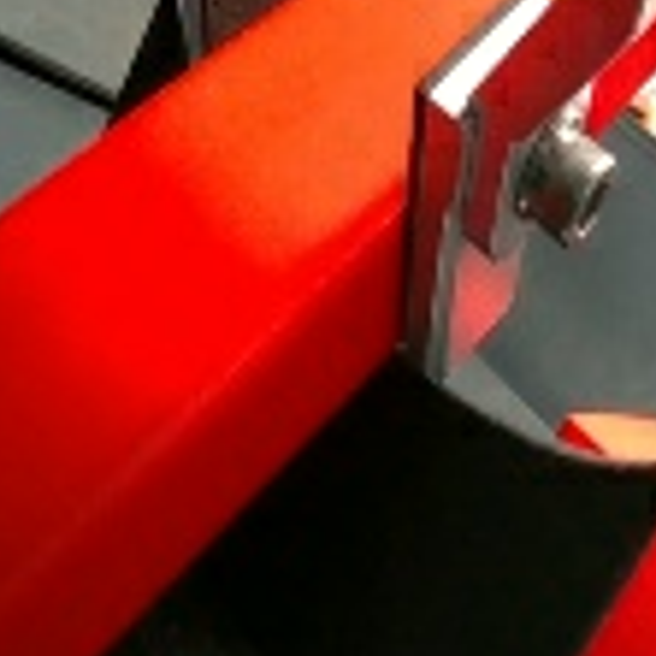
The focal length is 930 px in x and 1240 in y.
- Please report the distance between the lens and the point at [558, 203]. Measure in inches. Tell me briefly.
- Somewhere near 4.5 inches.
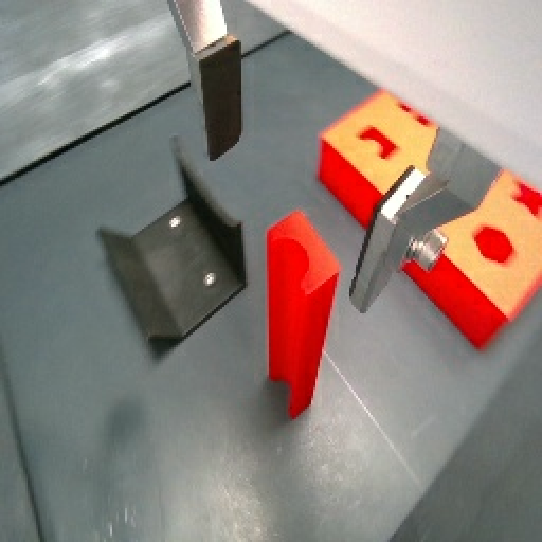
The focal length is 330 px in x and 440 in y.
- Please report the distance between the lens and the point at [53, 51]. Measure in inches. Tell me briefly.
- Somewhere near 17.4 inches.
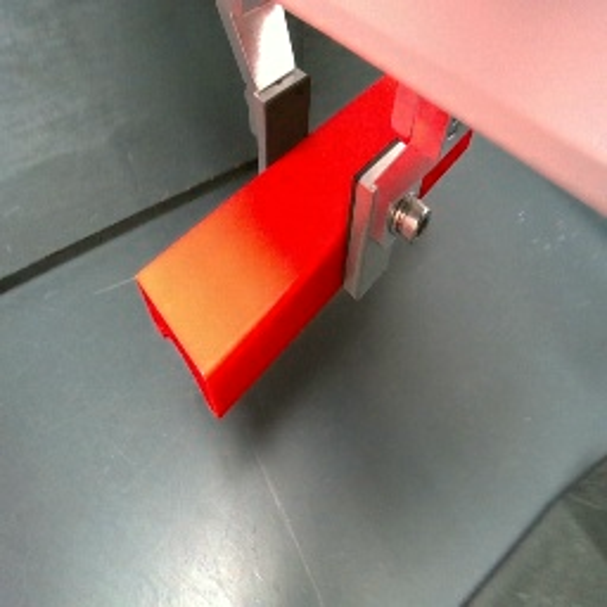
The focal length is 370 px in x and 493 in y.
- Please report the distance between the lens and the point at [404, 411]. Measure in inches. Tell me briefly.
- Somewhere near 7.0 inches.
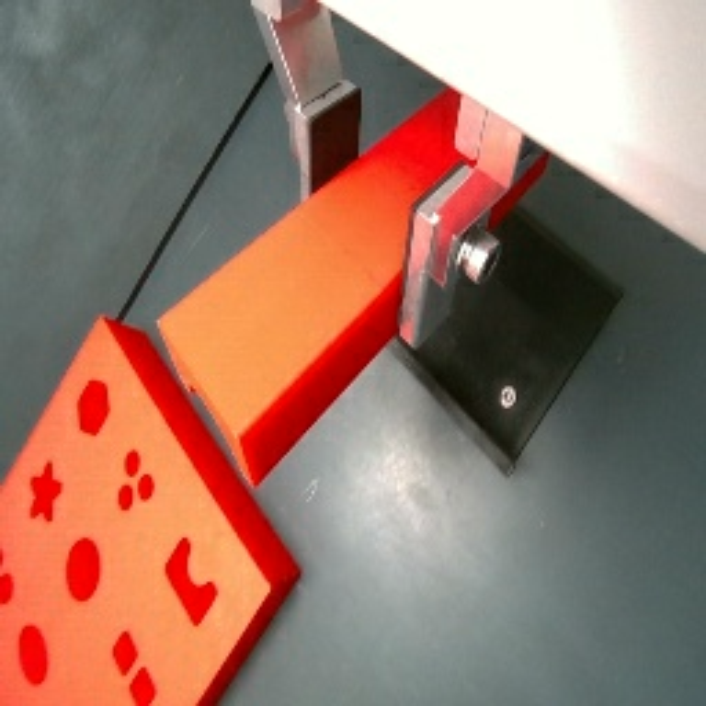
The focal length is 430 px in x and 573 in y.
- Please report the distance between the lens and the point at [415, 464]. Measure in inches. Tell me briefly.
- Somewhere near 12.3 inches.
